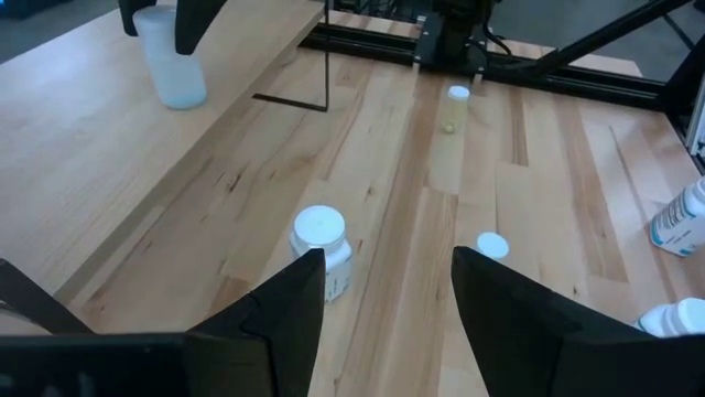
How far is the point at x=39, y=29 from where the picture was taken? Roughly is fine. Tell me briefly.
Around 2367mm.
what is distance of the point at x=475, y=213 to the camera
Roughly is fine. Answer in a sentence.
That's 406mm.
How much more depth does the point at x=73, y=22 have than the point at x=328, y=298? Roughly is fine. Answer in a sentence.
I'd say 2140mm.
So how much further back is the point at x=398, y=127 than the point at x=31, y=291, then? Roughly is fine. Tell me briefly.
Around 362mm, I think.
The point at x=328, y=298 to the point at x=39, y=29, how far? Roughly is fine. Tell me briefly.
Best guess: 3187mm.
